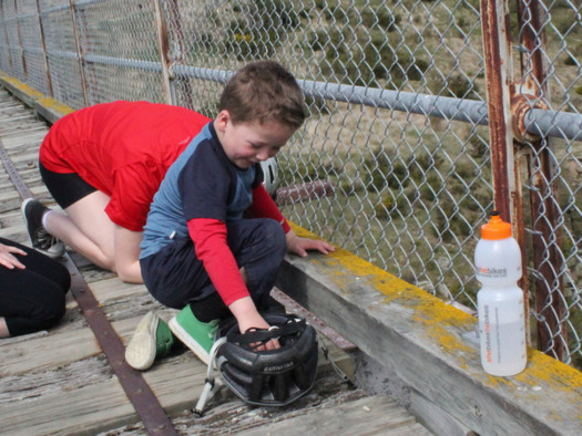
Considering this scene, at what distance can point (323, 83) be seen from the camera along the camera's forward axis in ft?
10.1

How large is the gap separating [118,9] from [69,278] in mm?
3023

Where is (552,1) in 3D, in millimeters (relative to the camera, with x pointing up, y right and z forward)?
(519, 627, 1793)

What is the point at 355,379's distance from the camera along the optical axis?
2955 millimetres

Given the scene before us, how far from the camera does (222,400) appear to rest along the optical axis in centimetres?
255

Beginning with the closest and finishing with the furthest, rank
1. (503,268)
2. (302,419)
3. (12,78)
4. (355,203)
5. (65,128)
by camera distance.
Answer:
(503,268)
(302,419)
(65,128)
(355,203)
(12,78)

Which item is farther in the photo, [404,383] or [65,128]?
[65,128]

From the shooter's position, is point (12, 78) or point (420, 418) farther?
point (12, 78)

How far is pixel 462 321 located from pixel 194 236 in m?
0.94

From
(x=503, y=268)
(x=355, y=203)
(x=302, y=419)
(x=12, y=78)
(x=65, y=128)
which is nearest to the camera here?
(x=503, y=268)

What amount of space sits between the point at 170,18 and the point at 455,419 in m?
3.22

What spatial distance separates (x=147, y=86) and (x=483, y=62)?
391 centimetres

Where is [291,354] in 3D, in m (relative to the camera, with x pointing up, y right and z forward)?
(-0.43, 0.00, 2.39)

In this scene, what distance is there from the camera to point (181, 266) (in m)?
2.87

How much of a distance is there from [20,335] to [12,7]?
10703 millimetres

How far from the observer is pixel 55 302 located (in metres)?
3.24

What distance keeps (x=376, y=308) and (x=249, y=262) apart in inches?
22.2

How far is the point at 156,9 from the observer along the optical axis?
467 cm

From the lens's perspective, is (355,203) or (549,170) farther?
(355,203)

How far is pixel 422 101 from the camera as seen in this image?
2.39 m

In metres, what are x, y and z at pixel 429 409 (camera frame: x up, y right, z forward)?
(-0.60, 0.43, 2.36)

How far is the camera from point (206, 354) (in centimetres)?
274

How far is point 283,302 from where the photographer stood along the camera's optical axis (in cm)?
360
